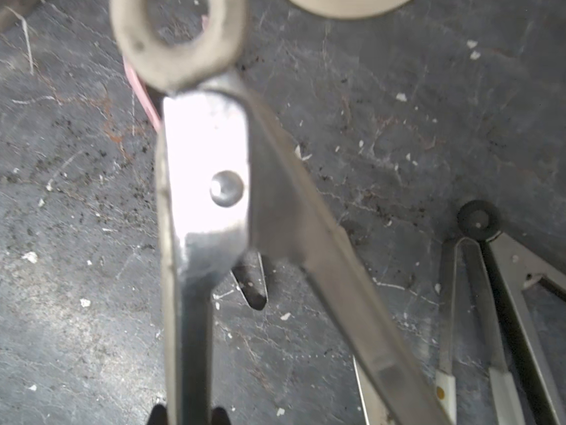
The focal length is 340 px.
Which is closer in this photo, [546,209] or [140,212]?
[140,212]

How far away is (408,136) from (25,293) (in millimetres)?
288

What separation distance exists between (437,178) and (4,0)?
12.93 inches

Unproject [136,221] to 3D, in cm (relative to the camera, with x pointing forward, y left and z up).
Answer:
(22.2, 10.4, -0.6)

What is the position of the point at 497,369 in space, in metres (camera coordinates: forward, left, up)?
(0.248, -0.127, -0.092)

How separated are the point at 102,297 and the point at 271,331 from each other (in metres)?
0.122

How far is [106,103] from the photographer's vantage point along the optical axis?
0.221 metres

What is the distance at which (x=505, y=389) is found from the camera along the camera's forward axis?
0.243 m

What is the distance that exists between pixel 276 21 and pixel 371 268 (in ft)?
0.556

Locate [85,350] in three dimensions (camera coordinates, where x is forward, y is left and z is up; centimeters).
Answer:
(21.2, 14.1, -9.3)

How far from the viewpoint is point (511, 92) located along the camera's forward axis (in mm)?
268

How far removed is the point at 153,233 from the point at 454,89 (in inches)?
8.67

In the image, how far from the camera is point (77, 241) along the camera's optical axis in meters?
0.214

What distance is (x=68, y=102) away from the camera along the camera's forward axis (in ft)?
0.710

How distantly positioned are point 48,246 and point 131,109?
11.1 cm

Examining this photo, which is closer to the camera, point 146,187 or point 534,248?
point 146,187

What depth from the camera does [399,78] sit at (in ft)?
0.841

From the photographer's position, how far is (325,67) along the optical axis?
9.77 inches

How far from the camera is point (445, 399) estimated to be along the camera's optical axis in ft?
0.813

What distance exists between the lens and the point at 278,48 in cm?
24.3

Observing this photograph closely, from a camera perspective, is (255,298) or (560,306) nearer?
(255,298)
